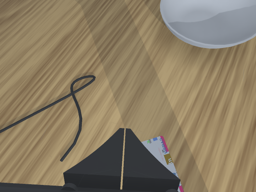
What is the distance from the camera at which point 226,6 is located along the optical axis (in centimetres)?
25.2

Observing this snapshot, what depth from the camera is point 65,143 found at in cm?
19.4

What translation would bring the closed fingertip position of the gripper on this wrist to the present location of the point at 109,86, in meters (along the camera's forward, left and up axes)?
(0.129, 0.029, 0.039)

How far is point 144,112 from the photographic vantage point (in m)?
0.20

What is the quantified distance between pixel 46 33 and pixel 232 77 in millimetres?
359

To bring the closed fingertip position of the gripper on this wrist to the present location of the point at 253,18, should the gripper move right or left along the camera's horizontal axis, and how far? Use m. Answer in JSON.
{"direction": "right", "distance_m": 0.212}

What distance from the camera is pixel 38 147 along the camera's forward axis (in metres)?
0.20

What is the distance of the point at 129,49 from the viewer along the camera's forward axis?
9.67 inches

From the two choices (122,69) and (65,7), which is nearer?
(122,69)

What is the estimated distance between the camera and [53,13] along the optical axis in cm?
29.5

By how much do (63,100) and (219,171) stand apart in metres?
0.25

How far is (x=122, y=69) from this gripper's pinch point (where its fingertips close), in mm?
156

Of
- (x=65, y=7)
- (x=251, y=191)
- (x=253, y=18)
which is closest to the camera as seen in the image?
(x=251, y=191)

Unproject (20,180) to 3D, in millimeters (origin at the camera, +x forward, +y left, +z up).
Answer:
(180, 148, -117)

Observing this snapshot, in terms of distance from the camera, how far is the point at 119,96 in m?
0.21

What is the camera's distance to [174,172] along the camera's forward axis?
6.71 inches

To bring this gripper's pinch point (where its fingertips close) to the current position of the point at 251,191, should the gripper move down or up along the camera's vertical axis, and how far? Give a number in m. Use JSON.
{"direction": "down", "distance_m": 0.092}

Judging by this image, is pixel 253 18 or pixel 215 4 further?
pixel 215 4

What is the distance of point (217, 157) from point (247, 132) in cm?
5.6

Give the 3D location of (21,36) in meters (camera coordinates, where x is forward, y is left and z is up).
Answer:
(0.276, 0.223, 0.125)

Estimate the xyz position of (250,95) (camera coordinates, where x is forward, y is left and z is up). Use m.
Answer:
(0.200, -0.187, 0.001)

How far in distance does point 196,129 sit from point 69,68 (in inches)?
9.18

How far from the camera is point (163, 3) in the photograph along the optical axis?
0.774ft

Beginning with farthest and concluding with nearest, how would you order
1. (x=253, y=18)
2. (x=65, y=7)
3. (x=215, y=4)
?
1. (x=65, y=7)
2. (x=215, y=4)
3. (x=253, y=18)

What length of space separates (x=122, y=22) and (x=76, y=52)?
112 mm

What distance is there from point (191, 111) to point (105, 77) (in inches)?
5.83

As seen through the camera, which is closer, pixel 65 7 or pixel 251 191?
pixel 251 191
